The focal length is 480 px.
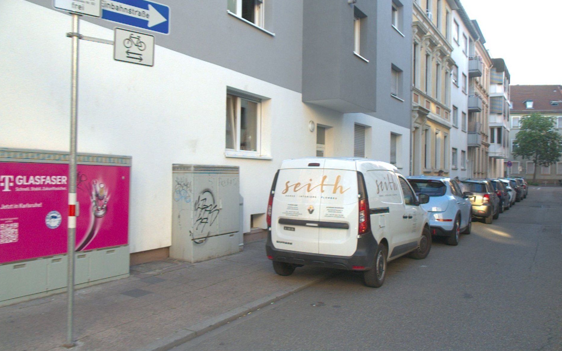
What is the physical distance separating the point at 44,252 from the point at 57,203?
570 mm

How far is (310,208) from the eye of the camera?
6.76 metres

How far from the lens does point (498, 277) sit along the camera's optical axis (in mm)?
7438

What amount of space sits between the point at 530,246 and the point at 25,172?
10.3m

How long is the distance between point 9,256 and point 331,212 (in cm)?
389

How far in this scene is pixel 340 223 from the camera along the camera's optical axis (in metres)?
6.52

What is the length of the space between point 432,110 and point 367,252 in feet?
70.9

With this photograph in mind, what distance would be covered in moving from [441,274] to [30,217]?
5.93 meters

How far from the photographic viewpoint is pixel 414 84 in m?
23.7

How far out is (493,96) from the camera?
48573 millimetres

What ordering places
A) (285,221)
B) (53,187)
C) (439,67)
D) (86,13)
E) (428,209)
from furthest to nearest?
(439,67)
(428,209)
(285,221)
(53,187)
(86,13)

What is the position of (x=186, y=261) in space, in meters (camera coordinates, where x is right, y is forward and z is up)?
(-1.57, 8.08, -1.37)

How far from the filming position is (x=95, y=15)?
439 cm

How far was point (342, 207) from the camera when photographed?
6.56 meters

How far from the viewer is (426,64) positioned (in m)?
25.7

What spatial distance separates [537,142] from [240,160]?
78.8 m

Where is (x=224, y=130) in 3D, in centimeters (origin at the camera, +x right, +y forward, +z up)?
(-110, 945, 84)

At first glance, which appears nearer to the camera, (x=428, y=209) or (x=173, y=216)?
(x=173, y=216)

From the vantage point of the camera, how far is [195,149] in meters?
8.71

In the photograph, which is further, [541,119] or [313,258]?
[541,119]

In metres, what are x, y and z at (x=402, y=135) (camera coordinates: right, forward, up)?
(5.28, 20.90, 1.67)

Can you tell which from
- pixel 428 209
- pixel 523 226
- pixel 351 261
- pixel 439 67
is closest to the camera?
pixel 351 261

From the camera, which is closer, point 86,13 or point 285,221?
point 86,13
